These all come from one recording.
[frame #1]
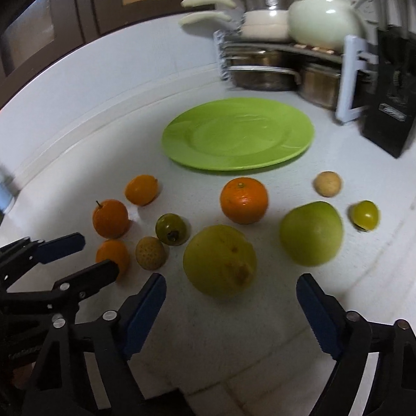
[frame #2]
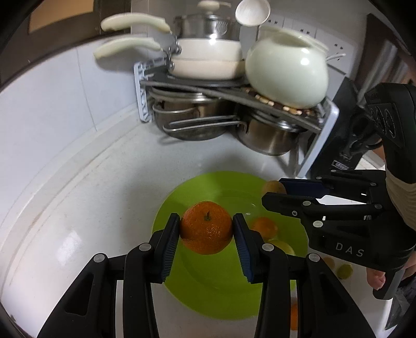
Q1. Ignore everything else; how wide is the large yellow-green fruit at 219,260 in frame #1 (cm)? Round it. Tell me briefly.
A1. Best guess: 5 centimetres.

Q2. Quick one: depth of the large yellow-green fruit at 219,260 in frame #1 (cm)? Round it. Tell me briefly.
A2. Approximately 11 centimetres.

